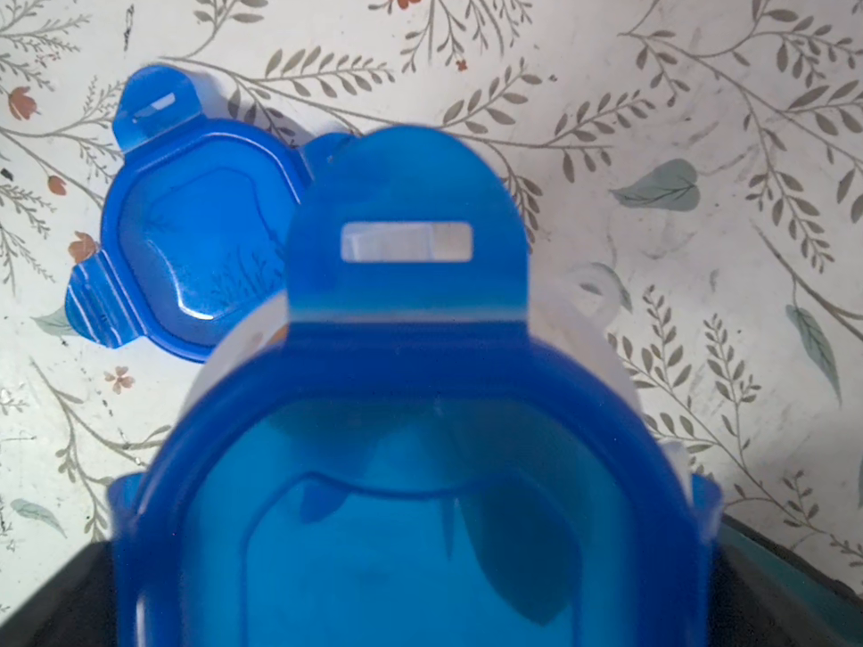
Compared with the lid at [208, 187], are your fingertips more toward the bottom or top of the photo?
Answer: bottom
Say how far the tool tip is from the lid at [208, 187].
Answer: 16.4 cm
